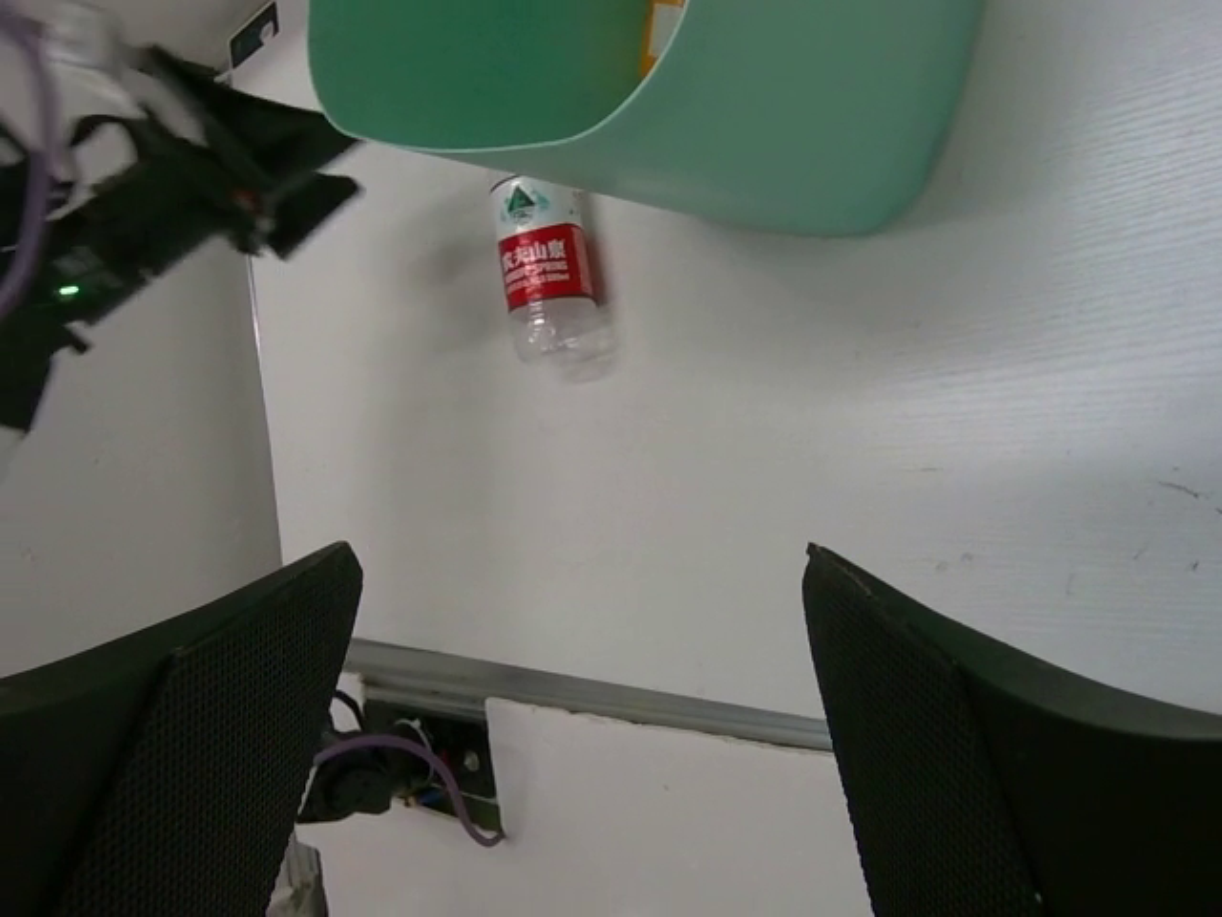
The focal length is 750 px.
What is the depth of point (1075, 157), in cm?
36.1
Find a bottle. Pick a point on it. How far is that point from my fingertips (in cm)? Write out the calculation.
Where the fingertips would meet: pixel (579, 553), depth ≈ 14.9 cm
Bottle: pixel (558, 319), depth ≈ 54.1 cm
Ahead = object depth − fingertip depth = 54.1 − 14.9 = 39.2 cm
Right of the fingertips ≈ -3.2 cm
Down from the fingertips ≈ -12.5 cm
Total distance = √(ahead² + right² + down²) = √(39.2² + (-3.2)² + (-12.5)²) = 41.3 cm
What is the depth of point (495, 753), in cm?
67.0
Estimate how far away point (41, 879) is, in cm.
7.0
